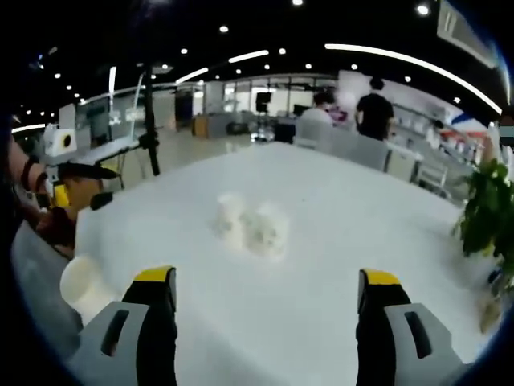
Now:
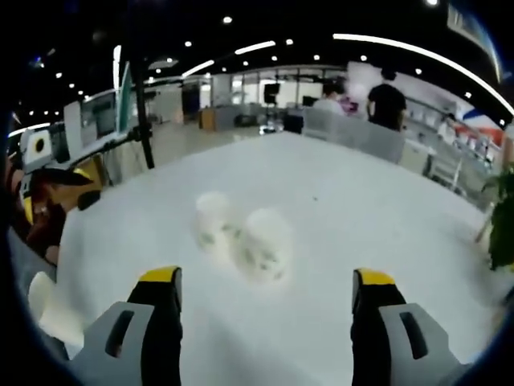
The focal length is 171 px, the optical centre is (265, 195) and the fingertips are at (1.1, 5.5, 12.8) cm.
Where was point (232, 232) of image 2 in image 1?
[245, 221]
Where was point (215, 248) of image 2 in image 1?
[231, 235]
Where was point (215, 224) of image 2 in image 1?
[234, 214]
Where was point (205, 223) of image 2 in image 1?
[226, 213]
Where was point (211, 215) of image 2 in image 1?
[232, 207]
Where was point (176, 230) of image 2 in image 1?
[194, 224]
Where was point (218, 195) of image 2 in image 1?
[229, 194]
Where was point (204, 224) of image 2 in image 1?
[225, 213]
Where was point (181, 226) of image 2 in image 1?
[197, 220]
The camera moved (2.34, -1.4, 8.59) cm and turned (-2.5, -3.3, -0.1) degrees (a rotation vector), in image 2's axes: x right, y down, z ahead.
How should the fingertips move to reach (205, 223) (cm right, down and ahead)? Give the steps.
In image 1: (226, 213)
Lens distortion: too large to triangulate
Depth ≈ 18.9 cm
Right of the camera ≈ -7.0 cm
Down from the camera ≈ 3.3 cm
Offset = (right, down, depth) - fingertips = (-7.0, 3.3, 18.9) - (1.1, 5.5, 12.8) = (-8.1, -2.2, 6.1) cm
If I closed now, would that point be between the fingertips? no
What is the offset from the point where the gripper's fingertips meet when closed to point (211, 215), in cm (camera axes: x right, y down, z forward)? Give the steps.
In image 1: (232, 207)
Lens distortion: small
With the camera's turn undone = (232, 207) rotated by (2.5, 3.3, 0.1) degrees = (242, 199)
Parallax in x = 242 - 211 = 31 px
Pixels from centre = 242 - 265 = -23 px
Depth = (focal length × move right - pixels from centre × move ahead) / parallax = (171 × 2.34 - (-23) × 8.59) / 31 = (400.14 - (-197.57)) / 31 = 597.71 / 31 = 19.3 cm
Right of the camera ≈ -6.3 cm
Down from the camera ≈ 2.4 cm
Offset = (right, down, depth) - fingertips = (-6.3, 2.4, 19.3) - (1.1, 5.5, 12.8) = (-7.4, -3.1, 6.5) cm
If I closed now, would that point be between the fingertips? no
